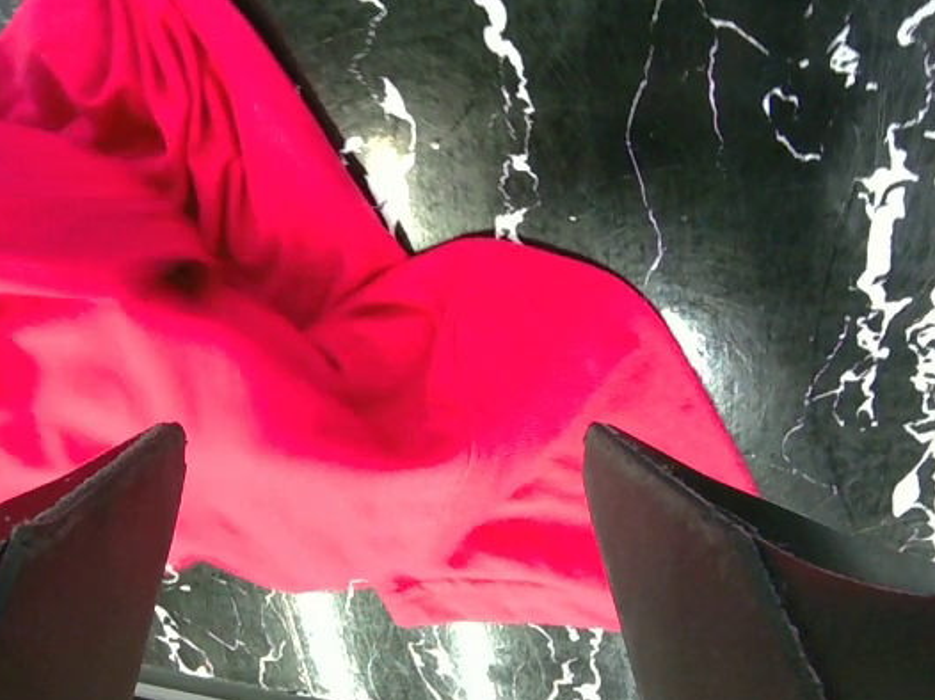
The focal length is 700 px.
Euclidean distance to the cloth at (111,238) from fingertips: 0.120 meters
